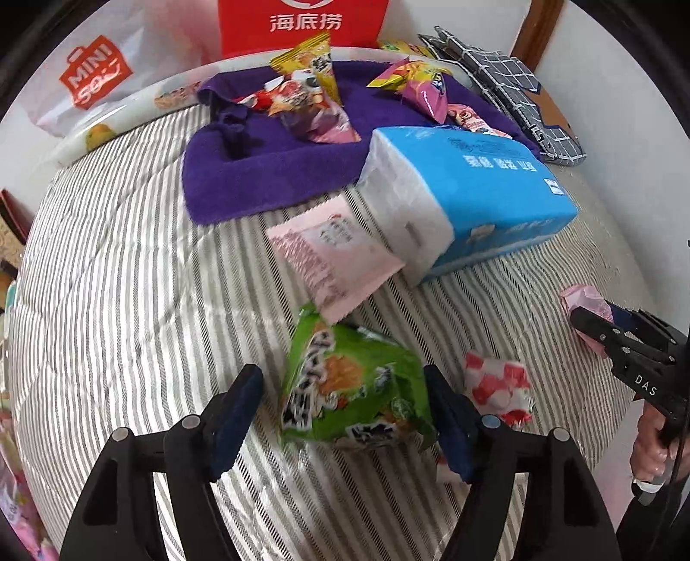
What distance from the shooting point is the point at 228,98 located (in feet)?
0.635

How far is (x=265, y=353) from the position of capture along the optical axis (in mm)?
131

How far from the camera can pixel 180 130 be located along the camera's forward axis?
0.204m

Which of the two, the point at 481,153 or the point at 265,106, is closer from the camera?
the point at 481,153

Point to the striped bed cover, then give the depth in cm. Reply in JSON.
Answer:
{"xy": [130, 281], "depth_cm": 13.7}

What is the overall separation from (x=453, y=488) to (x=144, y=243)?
9.99 inches

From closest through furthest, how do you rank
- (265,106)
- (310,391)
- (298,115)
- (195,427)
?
(195,427) < (310,391) < (298,115) < (265,106)

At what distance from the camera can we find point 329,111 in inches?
6.53

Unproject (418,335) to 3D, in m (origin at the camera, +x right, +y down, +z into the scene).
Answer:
(0.044, 0.020, 0.144)

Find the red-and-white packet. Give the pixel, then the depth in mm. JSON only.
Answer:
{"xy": [496, 386], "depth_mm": 116}

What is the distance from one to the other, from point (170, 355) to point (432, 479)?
159 millimetres

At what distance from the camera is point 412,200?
12.7 cm

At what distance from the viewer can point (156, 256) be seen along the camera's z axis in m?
0.146

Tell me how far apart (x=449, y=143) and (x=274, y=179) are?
0.108 meters

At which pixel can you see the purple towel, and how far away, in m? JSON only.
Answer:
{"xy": [268, 173], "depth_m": 0.142}

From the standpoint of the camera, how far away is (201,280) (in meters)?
0.143

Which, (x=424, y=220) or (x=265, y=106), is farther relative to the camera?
(x=265, y=106)

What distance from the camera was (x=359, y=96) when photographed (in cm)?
23.9

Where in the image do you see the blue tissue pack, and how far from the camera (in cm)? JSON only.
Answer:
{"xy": [475, 203], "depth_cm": 11.2}

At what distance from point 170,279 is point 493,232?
18.8cm

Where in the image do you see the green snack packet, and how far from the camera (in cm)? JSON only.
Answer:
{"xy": [352, 389], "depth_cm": 9.3}

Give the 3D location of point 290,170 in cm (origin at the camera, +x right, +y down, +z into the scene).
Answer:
(-3.0, -7.8, 14.5)

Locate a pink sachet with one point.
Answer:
[337,255]
